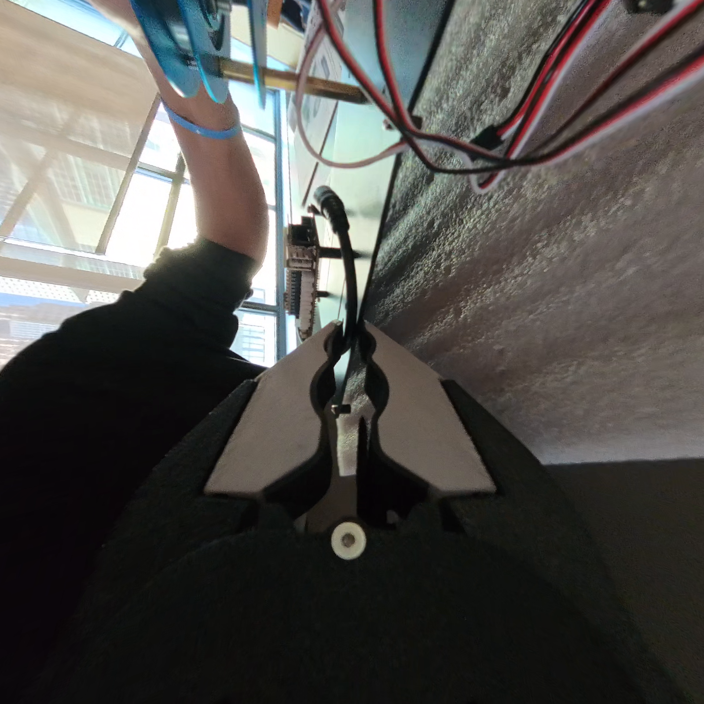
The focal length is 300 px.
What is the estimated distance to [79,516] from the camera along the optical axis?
28.6cm

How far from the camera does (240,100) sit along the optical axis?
363.1 cm

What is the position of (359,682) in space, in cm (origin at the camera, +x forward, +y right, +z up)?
(3.8, 0.1, -4.2)

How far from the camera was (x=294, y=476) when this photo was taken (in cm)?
6.6

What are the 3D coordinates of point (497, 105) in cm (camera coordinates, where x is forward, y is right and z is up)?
(11.0, 5.4, 9.2)

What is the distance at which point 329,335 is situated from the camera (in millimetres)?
120

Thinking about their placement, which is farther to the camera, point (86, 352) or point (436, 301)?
point (86, 352)

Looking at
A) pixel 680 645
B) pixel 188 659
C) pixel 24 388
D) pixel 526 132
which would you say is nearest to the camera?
pixel 188 659

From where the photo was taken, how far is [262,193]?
0.398m

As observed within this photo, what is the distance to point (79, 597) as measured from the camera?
0.245m

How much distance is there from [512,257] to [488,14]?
102 mm

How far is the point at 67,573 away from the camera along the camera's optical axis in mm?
258

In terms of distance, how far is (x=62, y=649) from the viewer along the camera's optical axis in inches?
1.71

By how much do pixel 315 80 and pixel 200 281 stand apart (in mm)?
338

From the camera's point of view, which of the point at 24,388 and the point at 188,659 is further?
the point at 24,388

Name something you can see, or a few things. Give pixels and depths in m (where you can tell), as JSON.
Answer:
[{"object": "black cable", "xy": [348, 266]}, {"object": "white foam sheet", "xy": [533, 266], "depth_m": 0.095}, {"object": "circuit board", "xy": [303, 274], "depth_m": 0.154}]

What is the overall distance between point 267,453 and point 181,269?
407mm

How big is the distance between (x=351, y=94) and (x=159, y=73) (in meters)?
0.227
